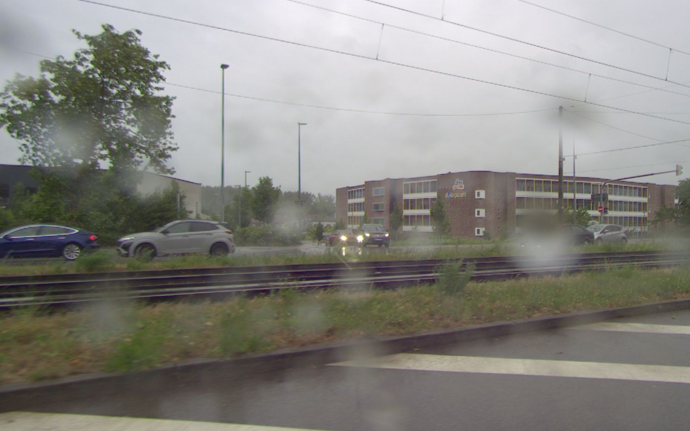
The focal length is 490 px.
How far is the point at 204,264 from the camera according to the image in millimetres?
13185

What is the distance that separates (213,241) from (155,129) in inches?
398

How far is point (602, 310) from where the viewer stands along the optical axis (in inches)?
273

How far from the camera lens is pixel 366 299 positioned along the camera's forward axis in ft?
23.8

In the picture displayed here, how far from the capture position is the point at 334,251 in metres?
15.2

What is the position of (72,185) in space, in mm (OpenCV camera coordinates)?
(-13942, -1475, 27112)

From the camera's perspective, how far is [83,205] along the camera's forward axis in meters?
31.9

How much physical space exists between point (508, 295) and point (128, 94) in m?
24.6

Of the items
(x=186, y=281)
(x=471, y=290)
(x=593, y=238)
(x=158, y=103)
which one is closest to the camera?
(x=471, y=290)

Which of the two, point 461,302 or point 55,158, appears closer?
point 461,302

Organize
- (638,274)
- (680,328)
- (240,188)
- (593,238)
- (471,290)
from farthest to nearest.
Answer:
(240,188) > (593,238) > (638,274) > (471,290) > (680,328)

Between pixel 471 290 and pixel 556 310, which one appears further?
pixel 471 290

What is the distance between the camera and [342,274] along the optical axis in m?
12.2

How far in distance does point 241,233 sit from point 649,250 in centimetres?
1778

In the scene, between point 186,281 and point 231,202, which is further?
point 231,202

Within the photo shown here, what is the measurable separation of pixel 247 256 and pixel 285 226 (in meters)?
19.9

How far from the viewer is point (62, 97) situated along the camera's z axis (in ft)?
87.3

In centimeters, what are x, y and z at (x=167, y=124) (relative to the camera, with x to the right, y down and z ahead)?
(-1016, -510, 2993)

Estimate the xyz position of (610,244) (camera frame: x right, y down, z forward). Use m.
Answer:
(11.47, 1.20, 20.28)

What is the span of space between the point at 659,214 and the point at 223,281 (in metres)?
71.7

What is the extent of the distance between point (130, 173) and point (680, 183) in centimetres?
6086

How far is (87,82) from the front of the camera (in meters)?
27.0

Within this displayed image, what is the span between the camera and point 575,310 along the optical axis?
6.82 m
